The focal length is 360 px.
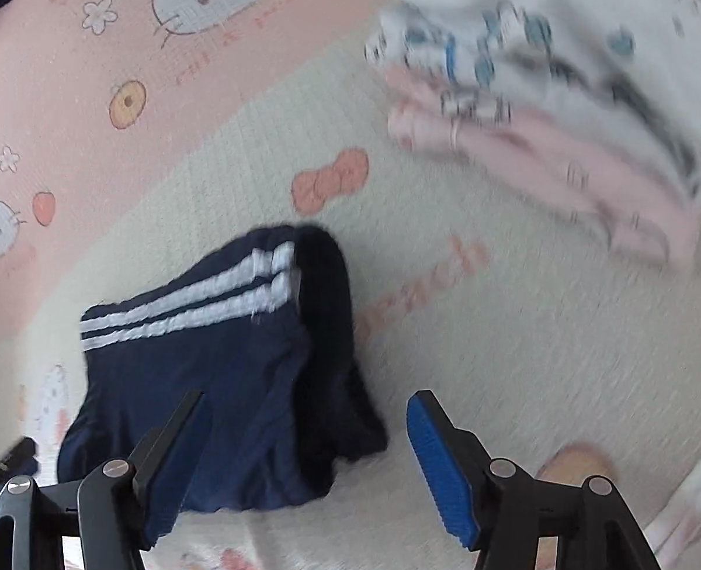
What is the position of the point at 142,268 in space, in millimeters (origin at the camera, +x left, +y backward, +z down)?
(169, -260, -15)

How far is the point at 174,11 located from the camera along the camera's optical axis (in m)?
0.276

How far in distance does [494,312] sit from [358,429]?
3.03 inches

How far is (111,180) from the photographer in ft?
1.072

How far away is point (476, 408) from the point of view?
14.1 centimetres

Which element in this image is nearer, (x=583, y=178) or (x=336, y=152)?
(x=583, y=178)

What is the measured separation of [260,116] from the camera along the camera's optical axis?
0.794ft

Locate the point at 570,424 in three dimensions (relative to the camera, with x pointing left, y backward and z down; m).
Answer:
(-0.093, -0.122, 0.056)

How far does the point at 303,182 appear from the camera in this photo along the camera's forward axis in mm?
209

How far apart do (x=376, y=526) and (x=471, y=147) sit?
185 millimetres

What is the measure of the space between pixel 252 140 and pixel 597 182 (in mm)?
217

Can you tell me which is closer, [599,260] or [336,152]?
[599,260]

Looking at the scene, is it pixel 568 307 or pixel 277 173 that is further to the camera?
pixel 277 173

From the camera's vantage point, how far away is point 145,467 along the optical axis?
62 millimetres

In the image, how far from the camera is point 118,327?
0.221 m

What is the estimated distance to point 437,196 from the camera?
17.2cm

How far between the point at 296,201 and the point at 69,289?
0.320 metres
